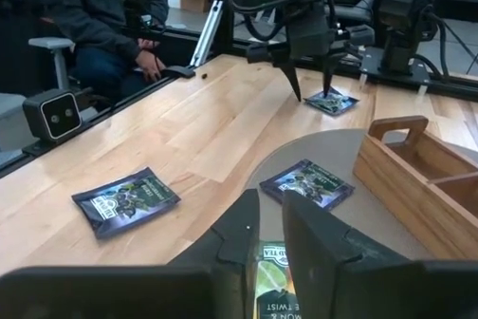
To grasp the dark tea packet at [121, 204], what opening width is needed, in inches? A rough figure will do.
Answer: Looks like 3in.
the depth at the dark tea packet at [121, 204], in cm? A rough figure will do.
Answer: I'd say 27cm.
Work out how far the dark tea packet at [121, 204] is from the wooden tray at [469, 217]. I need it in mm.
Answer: Straight line: 276mm.
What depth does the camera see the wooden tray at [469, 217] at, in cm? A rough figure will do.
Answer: About 22cm from the camera.
